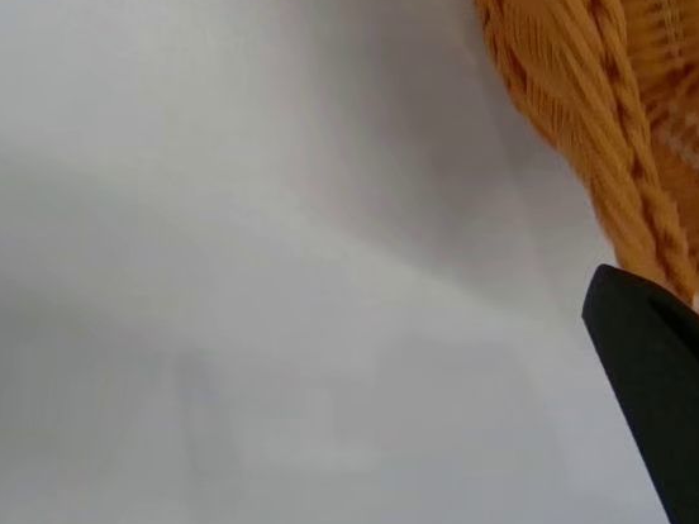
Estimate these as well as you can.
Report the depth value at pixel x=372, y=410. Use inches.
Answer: 11.7 in
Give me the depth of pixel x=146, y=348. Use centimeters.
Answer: 25.6 cm
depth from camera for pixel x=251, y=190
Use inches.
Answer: 10.2 in
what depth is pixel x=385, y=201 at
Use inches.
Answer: 11.0 in
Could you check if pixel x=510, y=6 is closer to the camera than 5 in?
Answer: no
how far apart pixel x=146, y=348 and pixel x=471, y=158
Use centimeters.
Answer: 12.7 cm
